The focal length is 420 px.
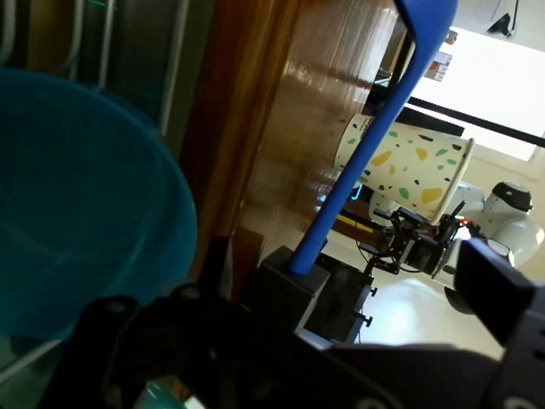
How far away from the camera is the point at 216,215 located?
23.1 centimetres

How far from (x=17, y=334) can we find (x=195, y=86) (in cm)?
14.8

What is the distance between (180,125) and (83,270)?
0.091m

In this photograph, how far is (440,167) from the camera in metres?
0.367

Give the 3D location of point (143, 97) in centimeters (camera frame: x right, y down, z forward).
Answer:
(-6.5, -5.4, 20.9)

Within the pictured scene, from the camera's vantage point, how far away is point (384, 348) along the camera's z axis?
0.316 feet

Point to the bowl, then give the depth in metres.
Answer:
(34, 198), 0.210 metres

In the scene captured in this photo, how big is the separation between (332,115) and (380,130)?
8.2 cm

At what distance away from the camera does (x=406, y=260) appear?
940 millimetres

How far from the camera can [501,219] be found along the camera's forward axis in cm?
117.0

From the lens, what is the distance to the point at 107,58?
20.0 cm

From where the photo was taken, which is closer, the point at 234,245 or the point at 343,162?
the point at 234,245

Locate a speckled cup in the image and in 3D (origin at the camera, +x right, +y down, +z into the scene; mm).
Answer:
[403, 165], at (118, -36, 379)

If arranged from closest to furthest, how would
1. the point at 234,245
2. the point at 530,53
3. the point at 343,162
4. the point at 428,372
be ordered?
the point at 428,372
the point at 234,245
the point at 343,162
the point at 530,53

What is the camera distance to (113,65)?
8.04 inches

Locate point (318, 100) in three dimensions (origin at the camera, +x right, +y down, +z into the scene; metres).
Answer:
(0.031, -0.072, 0.289)

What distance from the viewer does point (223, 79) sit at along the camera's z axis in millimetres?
206

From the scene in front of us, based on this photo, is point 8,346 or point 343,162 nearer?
point 8,346

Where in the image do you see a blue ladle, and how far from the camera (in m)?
(368, 142), 0.269 m

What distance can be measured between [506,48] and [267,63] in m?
4.091
